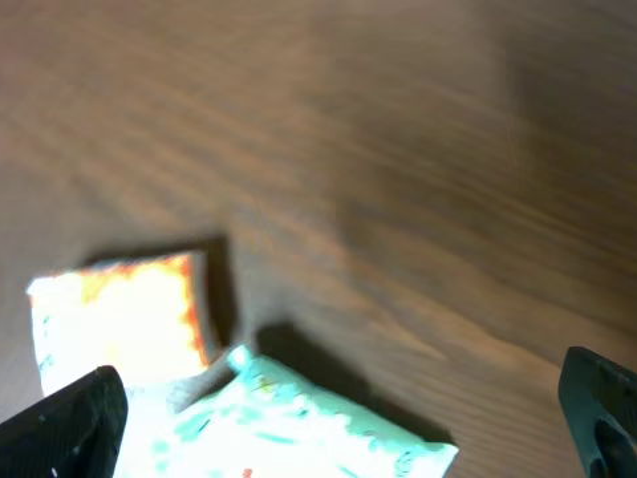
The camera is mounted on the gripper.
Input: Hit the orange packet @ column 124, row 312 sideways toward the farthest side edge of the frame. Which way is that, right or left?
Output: Right
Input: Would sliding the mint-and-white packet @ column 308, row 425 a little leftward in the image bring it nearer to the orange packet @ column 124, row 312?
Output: Yes
